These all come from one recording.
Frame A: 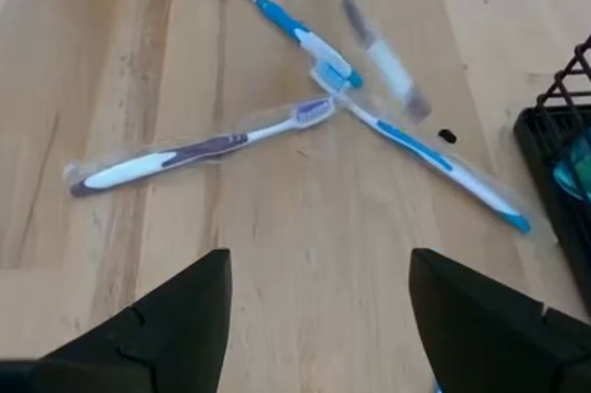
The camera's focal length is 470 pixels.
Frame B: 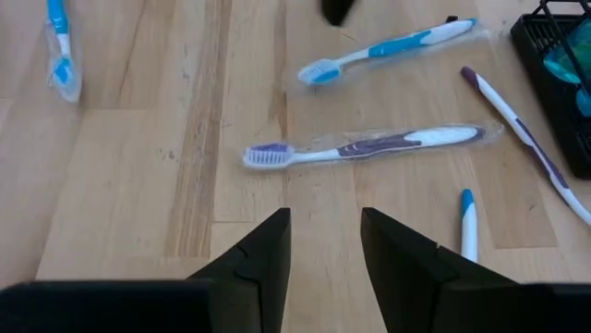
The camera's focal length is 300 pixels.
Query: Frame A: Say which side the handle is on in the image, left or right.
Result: Left.
